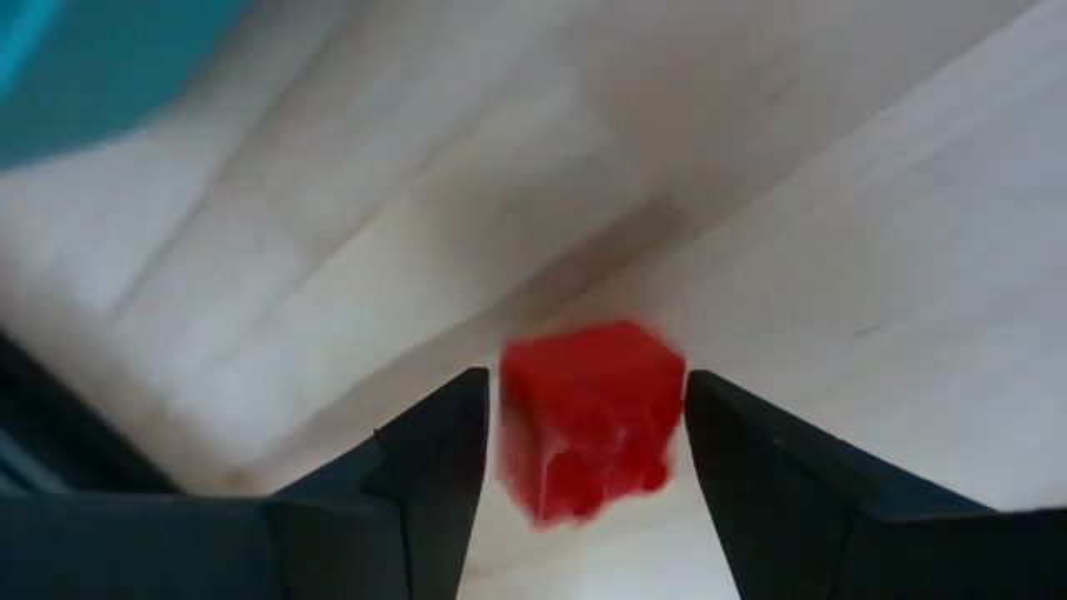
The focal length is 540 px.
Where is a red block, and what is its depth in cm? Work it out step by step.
Pixel: (591, 422)
Edges: (576, 330), (608, 503)
Size in pixels = sqrt((608 - 576)**2 + (503 - 330)**2) = 176 px
Real size ~ 3.5 cm
Distance = focal length * real size / size in pixels = 540 * 3.5 / 176 = 10.7 cm
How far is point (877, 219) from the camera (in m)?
0.105
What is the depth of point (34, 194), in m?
0.134
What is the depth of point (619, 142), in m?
0.108
